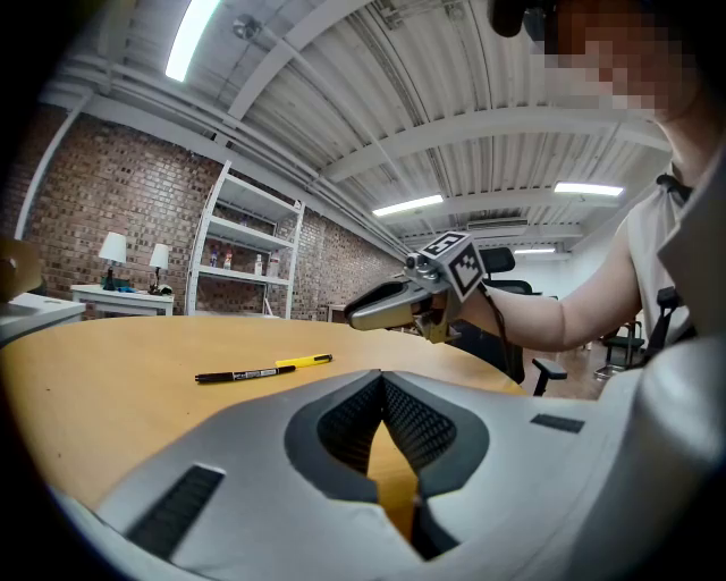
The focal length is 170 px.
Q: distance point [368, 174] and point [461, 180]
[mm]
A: I get 1581 mm.
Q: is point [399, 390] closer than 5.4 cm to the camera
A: no
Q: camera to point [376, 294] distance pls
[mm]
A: 245 mm.
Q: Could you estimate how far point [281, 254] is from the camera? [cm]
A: That's 225.9 cm.
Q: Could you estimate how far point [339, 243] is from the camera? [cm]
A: Its depth is about 324.4 cm.
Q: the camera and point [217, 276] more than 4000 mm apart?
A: no
